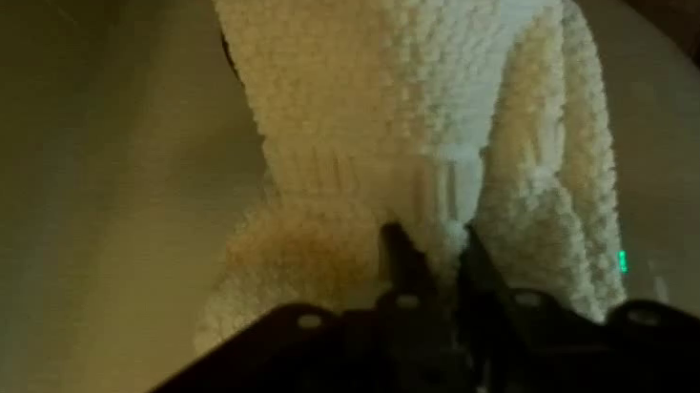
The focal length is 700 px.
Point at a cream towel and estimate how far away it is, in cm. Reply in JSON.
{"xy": [405, 30], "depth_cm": 14.5}
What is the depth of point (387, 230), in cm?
16.4
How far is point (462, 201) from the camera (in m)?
0.157
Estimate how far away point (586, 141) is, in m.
0.167
